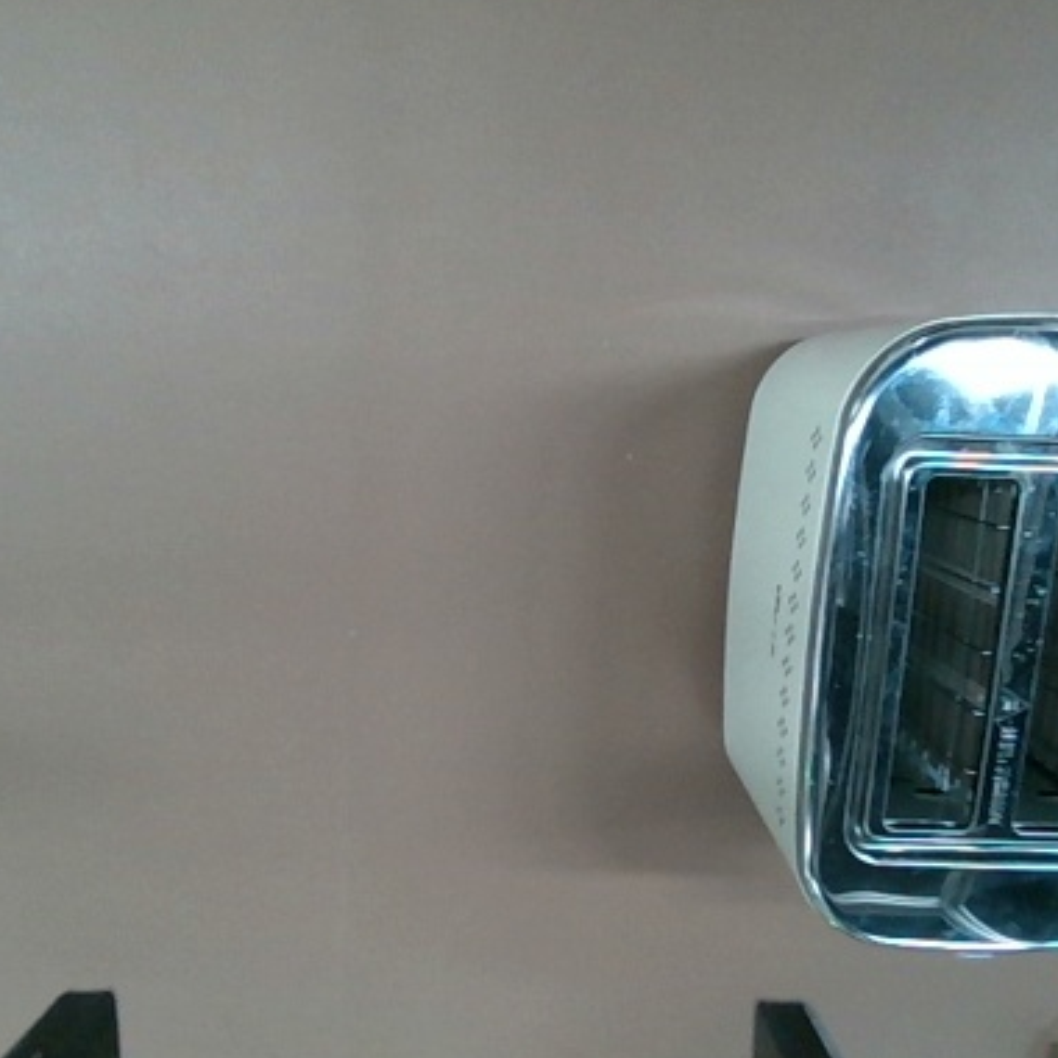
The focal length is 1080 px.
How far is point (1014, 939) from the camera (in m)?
0.432
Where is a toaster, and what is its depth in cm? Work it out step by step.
Location: (984, 535)
Opposite edges: (939, 946), (1006, 317)
Size in the image = sqrt((1006 - 939)^2 + (946 - 317)^2) = 633 px
Real size: about 24.4 cm
Depth = focal length * real size / size in the image = 1080 * 24.4 / 633 = 41.6 cm
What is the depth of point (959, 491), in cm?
41.1
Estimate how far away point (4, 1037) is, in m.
0.636
